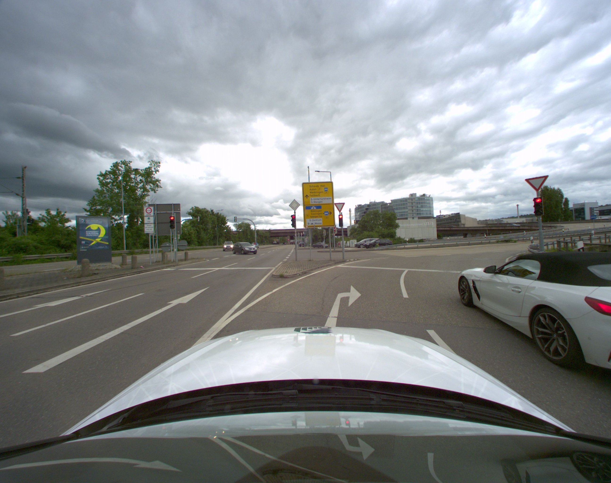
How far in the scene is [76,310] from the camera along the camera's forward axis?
17.6 feet

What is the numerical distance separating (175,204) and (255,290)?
14.0 meters

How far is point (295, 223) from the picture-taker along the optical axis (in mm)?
16284

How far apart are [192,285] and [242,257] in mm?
13877

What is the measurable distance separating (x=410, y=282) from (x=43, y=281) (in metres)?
14.0

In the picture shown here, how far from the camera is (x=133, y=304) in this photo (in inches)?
230

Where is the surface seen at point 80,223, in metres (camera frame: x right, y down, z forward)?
(-12.51, -0.90, 12.49)

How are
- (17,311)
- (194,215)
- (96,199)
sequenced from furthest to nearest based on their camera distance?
1. (194,215)
2. (96,199)
3. (17,311)

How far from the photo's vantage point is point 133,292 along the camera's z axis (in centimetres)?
730

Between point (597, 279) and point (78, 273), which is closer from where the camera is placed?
point (597, 279)

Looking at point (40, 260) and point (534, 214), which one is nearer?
point (534, 214)

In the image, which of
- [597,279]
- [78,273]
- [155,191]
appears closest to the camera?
[597,279]

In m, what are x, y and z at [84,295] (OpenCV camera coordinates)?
(-6.90, 1.66, 6.99)

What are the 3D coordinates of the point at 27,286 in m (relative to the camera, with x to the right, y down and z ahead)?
(-9.66, 1.57, 7.81)

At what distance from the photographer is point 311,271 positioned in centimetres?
1122

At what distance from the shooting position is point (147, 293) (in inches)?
279

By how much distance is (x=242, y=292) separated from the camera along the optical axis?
6959 mm

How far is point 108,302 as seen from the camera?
235 inches

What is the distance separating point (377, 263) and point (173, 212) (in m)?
15.3

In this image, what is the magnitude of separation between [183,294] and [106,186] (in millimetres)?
33900

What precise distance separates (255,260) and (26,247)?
19295mm

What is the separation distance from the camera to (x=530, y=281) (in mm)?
3293

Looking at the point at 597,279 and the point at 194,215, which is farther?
the point at 194,215
